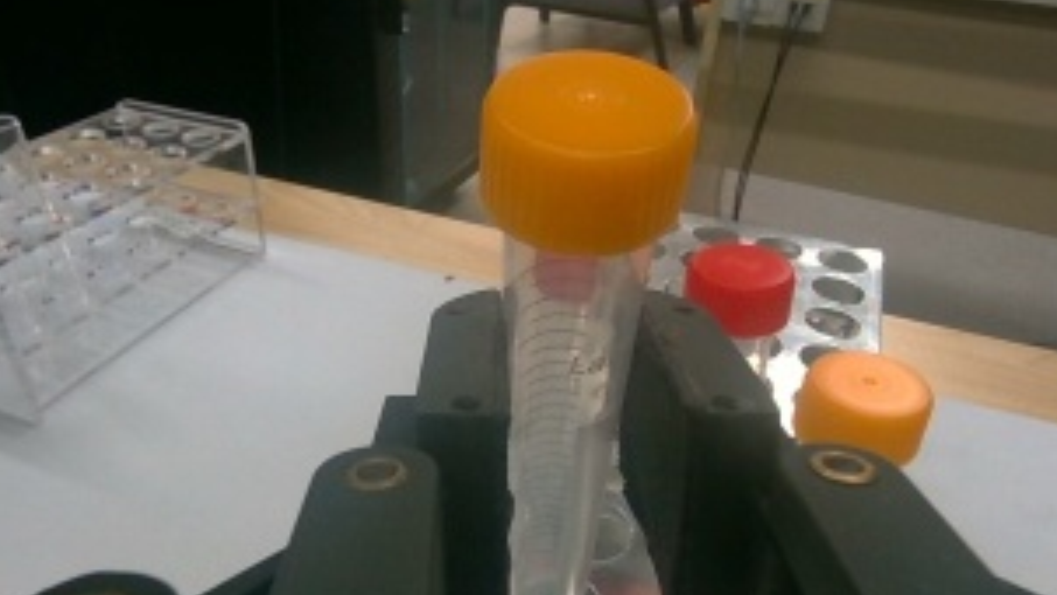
<question>For a grab at the centre of this view, which way should the robot correct to get the red cap at <740, 274>, left or right?</question>
<answer>right</answer>
<question>In a Cartesian frame with y pointing up over the image, would subtracting the y of the orange-capped tube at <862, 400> from the y of the red cap at <740, 274> give a negative or positive number?</question>
<answer>positive</answer>
<question>Discarding the one that sits higher in the picture, which of the red cap at <740, 274> or the orange-capped tube is kept?</question>
<answer>the orange-capped tube</answer>
<question>If arms enter from the left and right edges of the photo and the nearer arm always does the grasp, should the right arm take the orange-capped tube?</question>
<answer>yes</answer>
